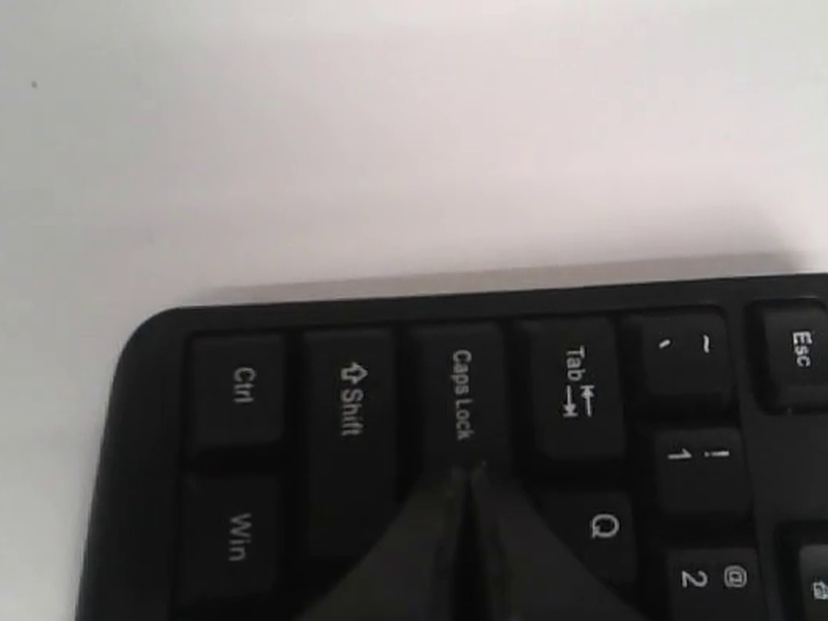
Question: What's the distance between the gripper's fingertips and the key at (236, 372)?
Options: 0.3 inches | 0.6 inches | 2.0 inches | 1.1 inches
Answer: 2.0 inches

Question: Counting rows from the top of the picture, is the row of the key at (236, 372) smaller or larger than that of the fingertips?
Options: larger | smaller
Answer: smaller

